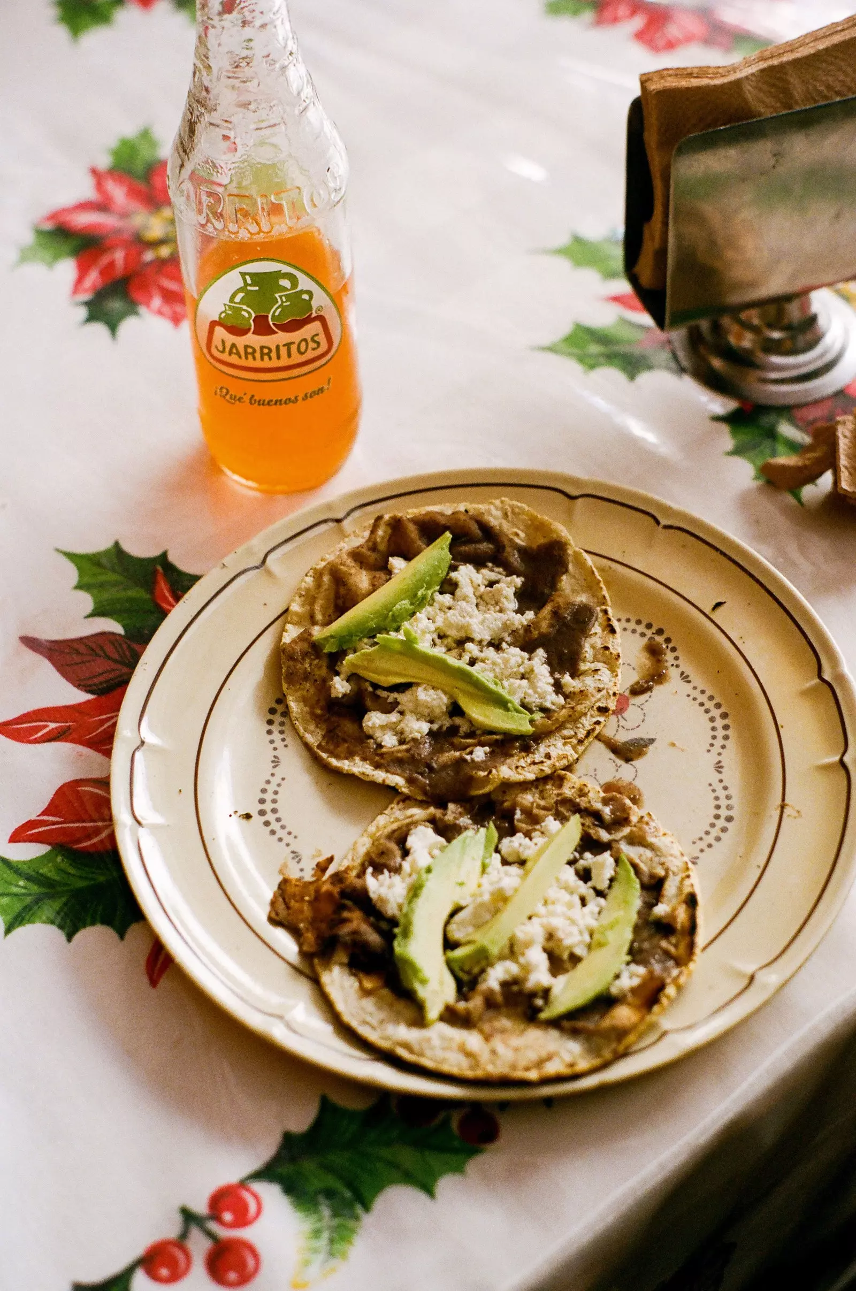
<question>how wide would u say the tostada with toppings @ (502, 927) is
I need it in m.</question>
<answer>0.116 m.</answer>
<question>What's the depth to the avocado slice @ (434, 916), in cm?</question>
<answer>50.1 cm.</answer>
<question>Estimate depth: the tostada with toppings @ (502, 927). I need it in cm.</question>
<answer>49.7 cm.</answer>
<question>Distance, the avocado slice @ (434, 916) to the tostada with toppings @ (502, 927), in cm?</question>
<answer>2.0 cm.</answer>
